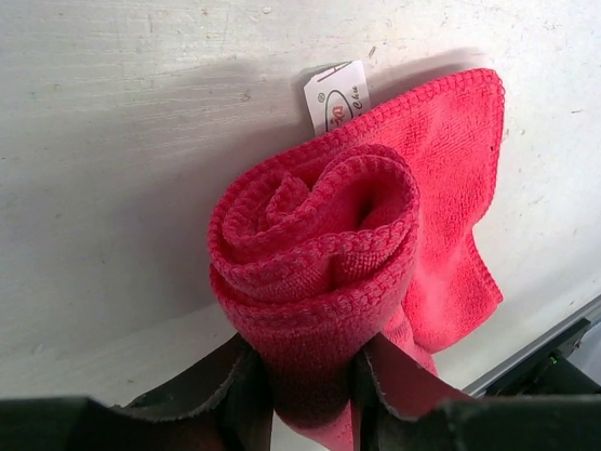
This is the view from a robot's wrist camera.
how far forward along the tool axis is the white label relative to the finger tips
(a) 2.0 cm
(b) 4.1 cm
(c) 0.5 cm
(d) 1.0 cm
b
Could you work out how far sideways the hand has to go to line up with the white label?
0.8 cm right.
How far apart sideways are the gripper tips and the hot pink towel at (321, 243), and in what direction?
0.4 cm right.
